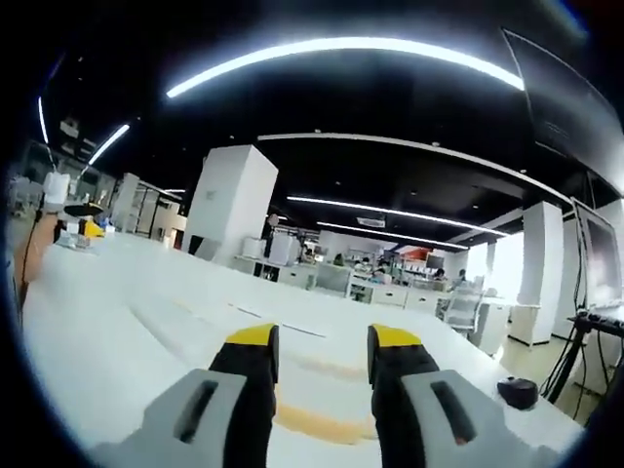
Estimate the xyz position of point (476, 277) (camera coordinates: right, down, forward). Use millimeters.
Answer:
(4070, 1069, 4271)

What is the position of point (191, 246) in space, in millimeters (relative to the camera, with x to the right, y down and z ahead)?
(-2025, 142, 2731)

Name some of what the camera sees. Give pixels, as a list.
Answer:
- white table [116, 331]

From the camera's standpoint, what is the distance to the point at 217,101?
2274 millimetres

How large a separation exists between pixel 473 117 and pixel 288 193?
14.823 ft

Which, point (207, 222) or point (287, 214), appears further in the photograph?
point (287, 214)

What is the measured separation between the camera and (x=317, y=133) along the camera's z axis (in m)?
2.734

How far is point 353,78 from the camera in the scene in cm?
178.4

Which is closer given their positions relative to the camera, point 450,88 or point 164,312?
point 164,312

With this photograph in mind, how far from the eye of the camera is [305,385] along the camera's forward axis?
0.236 meters

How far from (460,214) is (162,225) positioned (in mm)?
9253

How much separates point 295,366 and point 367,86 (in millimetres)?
2549

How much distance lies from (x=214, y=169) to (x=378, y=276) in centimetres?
346.4

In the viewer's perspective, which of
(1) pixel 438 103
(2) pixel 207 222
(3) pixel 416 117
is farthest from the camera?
(2) pixel 207 222

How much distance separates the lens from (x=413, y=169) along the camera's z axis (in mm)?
3152

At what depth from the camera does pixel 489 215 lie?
377.2cm

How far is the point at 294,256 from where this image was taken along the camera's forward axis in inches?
113.34

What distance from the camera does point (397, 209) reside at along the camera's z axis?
187.81 inches
